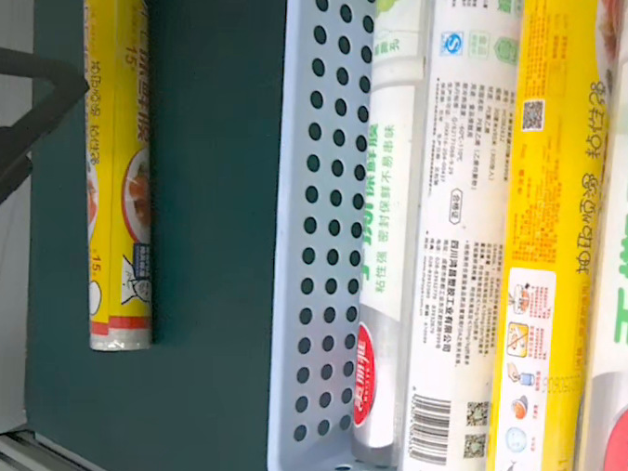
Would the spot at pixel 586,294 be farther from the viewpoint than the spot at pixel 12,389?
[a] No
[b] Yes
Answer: a
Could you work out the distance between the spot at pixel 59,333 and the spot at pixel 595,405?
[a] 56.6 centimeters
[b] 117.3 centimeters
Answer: a
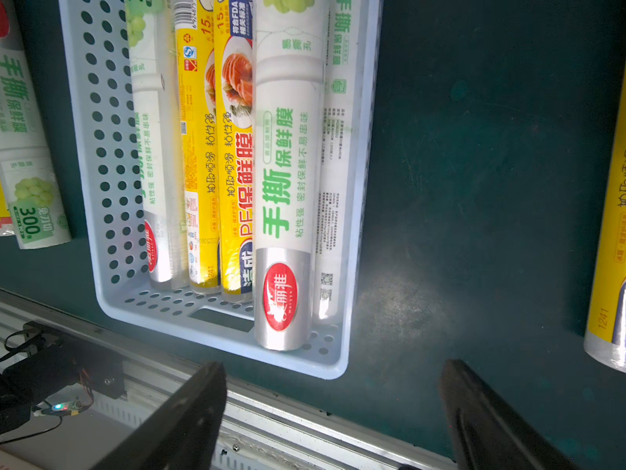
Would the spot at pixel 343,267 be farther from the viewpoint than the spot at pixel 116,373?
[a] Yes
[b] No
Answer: b
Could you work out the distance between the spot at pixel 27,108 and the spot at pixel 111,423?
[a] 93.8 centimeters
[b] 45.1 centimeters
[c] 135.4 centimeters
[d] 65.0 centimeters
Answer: b
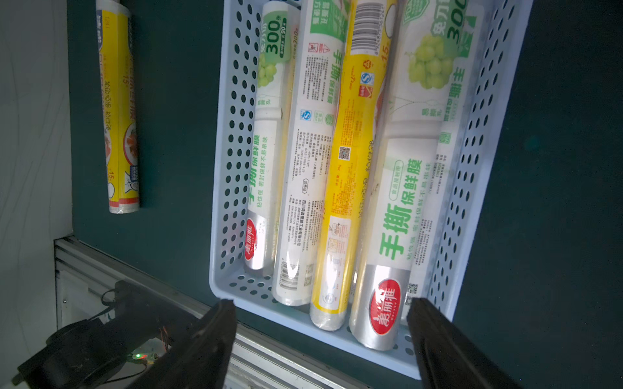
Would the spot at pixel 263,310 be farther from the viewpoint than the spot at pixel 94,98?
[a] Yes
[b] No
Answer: b
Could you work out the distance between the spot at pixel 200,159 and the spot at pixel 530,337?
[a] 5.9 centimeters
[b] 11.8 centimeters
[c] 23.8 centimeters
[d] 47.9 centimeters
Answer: d
